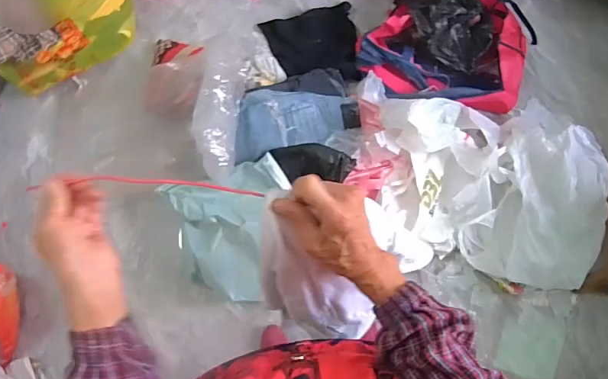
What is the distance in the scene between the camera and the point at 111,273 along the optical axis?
0.355m

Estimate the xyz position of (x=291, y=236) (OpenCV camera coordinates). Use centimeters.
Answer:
(-1.1, 4.2, 42.9)

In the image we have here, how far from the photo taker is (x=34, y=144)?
1387mm

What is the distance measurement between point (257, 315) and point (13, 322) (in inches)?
29.39

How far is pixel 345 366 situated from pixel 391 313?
69 millimetres

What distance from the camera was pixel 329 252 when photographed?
1.391 ft

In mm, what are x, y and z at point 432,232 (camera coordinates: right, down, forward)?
(334, 103, 1194)

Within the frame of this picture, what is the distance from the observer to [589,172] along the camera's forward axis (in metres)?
1.065

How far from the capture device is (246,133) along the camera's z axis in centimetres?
121.2

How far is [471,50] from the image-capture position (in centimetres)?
131.3

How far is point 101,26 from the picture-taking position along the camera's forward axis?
4.281ft

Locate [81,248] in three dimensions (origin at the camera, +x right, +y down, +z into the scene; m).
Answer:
(-0.175, 0.043, 0.343)

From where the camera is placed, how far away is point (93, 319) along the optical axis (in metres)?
0.337

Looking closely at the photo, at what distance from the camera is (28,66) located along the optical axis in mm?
1239
